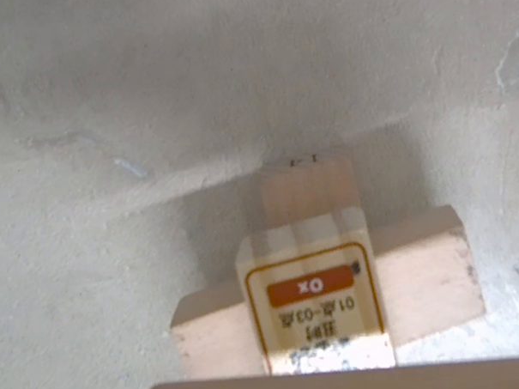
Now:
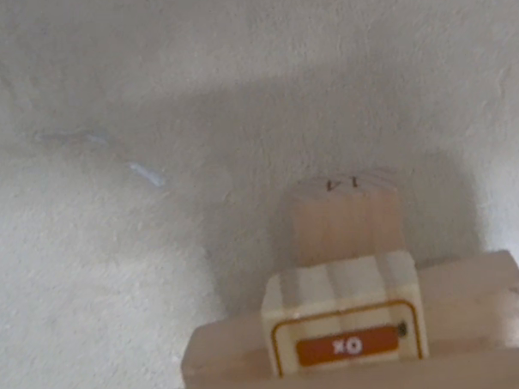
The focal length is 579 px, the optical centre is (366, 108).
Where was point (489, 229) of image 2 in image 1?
[437, 193]
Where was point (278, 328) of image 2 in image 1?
[250, 276]
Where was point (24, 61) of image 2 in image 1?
[14, 74]
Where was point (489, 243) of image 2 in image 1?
[436, 203]
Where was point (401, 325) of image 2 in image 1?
[355, 264]
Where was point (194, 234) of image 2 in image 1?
[175, 218]
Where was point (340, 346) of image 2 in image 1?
[304, 287]
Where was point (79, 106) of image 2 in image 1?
[66, 110]
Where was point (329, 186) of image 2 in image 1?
[292, 164]
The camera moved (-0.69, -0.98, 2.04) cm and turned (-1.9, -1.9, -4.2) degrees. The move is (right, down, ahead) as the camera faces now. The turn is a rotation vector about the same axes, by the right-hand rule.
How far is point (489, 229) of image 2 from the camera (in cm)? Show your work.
Same point in image 1: (437, 193)
Lens distortion: small, but non-square pixels can throw off triangulation
Depth by eye ≈ 14.9 cm
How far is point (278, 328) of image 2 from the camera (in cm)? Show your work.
Same point in image 1: (250, 276)
Lens distortion: small, but non-square pixels can throw off triangulation
Depth by eye ≈ 10.5 cm
